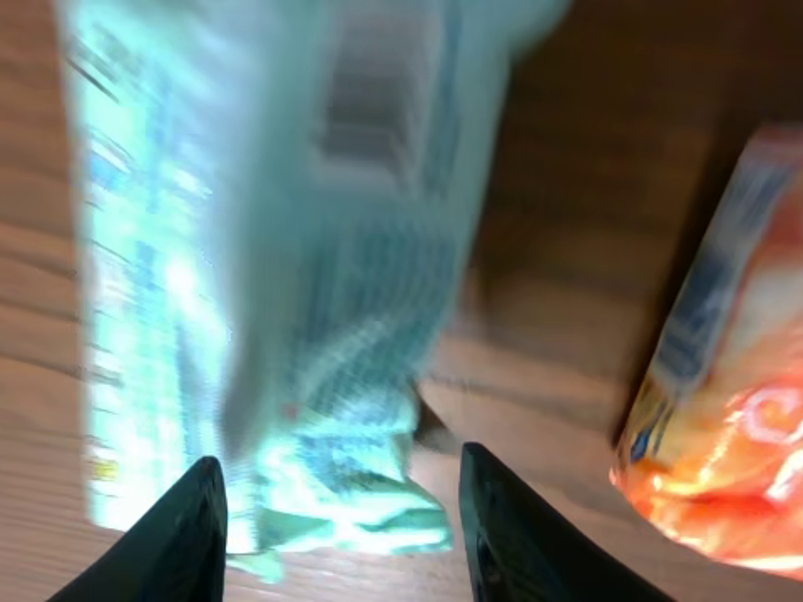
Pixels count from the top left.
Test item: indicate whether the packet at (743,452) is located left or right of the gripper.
Going by the photo, right.
